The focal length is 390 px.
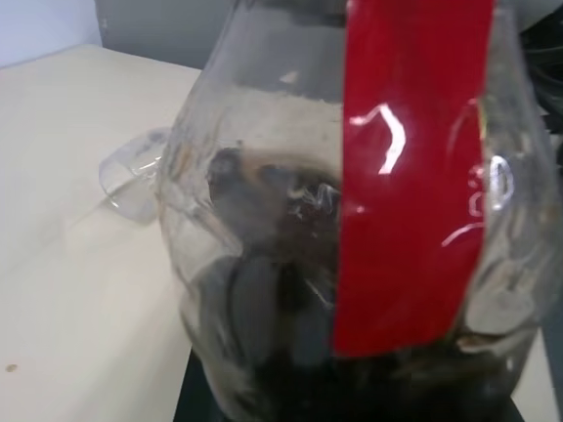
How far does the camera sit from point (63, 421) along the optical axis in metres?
0.206

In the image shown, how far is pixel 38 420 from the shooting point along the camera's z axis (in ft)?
0.675

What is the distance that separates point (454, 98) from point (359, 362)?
0.075 metres

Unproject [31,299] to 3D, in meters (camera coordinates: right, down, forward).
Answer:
(-0.175, 0.062, 0.267)

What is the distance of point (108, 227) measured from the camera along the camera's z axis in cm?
33.5

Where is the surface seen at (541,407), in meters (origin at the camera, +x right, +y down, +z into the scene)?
(0.159, 0.121, 0.229)

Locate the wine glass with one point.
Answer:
(130, 178)

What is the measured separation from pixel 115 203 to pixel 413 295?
12.72 inches

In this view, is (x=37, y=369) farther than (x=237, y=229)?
Yes

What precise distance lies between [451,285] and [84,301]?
10.16 inches

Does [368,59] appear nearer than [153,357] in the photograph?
Yes

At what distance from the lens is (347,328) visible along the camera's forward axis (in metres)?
0.079

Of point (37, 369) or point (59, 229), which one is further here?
point (59, 229)

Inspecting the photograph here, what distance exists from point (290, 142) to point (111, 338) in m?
0.186

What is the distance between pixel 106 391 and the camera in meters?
0.222

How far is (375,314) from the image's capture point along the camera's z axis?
79mm

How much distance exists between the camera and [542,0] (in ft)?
0.707

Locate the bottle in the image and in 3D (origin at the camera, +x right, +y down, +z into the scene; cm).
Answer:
(364, 226), at (1.9, 0.4, 8.8)

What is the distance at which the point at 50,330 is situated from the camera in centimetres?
24.9
